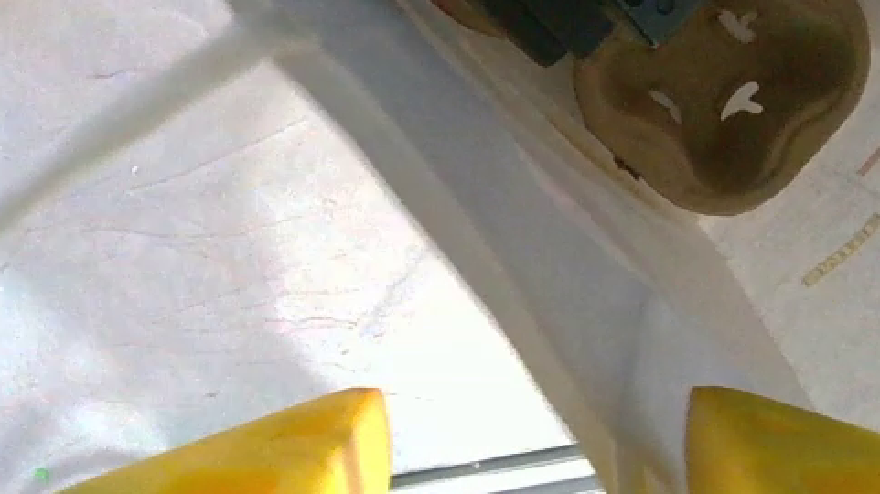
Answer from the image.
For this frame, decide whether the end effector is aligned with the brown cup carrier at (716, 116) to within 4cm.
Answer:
No
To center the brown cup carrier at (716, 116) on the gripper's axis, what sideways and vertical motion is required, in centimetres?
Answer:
Right 7.5cm and down 4.0cm
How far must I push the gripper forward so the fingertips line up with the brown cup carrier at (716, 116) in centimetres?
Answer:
~19.8cm
